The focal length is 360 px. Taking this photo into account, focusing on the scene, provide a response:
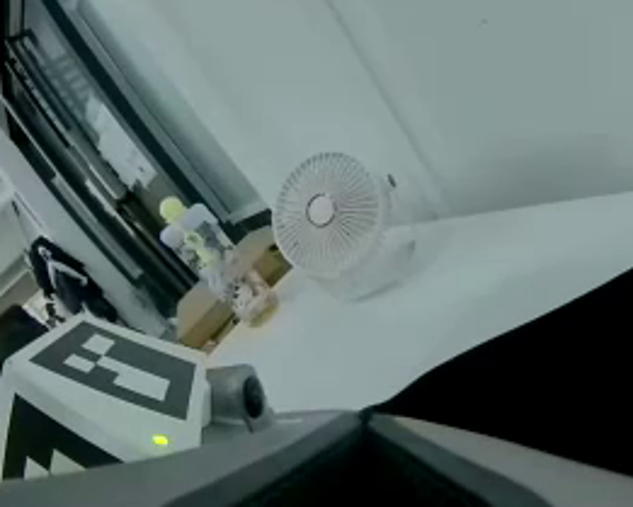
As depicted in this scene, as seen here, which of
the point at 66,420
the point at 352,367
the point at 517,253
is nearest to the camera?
the point at 66,420

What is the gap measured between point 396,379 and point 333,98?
0.42m

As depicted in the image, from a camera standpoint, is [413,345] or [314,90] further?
[314,90]

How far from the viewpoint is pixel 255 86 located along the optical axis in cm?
61.5

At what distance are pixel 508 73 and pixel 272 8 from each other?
359 millimetres

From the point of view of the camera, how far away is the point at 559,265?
0.933 feet

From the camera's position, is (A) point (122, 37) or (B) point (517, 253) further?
(A) point (122, 37)

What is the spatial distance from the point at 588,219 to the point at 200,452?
1.220 feet

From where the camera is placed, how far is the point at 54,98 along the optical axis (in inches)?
84.94

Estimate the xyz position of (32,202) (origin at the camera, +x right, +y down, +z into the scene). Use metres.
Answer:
(-3.002, -0.502, 3.445)

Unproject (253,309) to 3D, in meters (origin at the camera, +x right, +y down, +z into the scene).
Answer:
(-0.105, 0.092, 0.605)

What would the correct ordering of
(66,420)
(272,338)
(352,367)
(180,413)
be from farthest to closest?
(272,338) → (352,367) → (180,413) → (66,420)

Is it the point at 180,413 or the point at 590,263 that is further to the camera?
the point at 590,263

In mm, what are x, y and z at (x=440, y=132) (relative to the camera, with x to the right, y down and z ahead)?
(168, -169, 471)

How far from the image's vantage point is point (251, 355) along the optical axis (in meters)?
0.56

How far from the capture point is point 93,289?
3709 millimetres

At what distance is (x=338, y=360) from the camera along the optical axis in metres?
0.40

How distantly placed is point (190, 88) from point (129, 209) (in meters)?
1.90

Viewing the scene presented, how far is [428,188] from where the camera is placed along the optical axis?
542 millimetres

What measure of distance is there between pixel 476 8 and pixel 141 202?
2.33m

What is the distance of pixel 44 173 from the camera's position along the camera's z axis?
3294mm

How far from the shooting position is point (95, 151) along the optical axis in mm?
2255

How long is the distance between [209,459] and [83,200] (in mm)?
3518
